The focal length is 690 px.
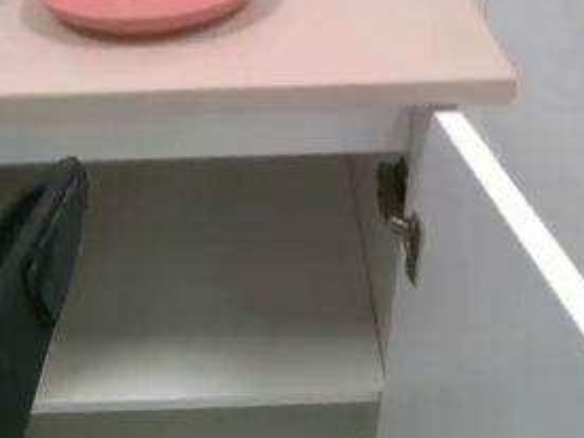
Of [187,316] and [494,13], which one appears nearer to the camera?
[187,316]

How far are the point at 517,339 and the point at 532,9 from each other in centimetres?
82.5

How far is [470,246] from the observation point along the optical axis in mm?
396

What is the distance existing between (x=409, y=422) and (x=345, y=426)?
0.370m

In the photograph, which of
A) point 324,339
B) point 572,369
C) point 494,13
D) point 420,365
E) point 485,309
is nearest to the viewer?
point 572,369

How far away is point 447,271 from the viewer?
439 millimetres

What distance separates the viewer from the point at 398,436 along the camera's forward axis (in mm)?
624

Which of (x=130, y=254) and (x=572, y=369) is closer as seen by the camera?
(x=572, y=369)

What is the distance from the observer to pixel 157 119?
41.7cm

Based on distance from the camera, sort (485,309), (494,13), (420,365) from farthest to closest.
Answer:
(494,13)
(420,365)
(485,309)

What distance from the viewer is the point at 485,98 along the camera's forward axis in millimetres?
415

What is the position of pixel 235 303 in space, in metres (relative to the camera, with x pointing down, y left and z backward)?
(0.091, 0.062, -0.750)

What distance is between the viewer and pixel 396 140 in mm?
463

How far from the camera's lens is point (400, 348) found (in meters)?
0.571

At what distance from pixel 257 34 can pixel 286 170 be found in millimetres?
453

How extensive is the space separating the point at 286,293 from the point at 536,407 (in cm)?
43.5

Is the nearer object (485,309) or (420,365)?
(485,309)

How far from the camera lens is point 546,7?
40.92 inches

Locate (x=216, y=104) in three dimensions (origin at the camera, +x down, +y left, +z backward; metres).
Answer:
(-0.067, 0.045, -0.404)

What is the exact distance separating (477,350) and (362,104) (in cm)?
16.0

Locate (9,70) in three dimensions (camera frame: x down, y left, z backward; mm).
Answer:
(-93, 177, -428)

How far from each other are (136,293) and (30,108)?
38.6 centimetres

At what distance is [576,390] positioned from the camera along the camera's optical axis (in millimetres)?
307
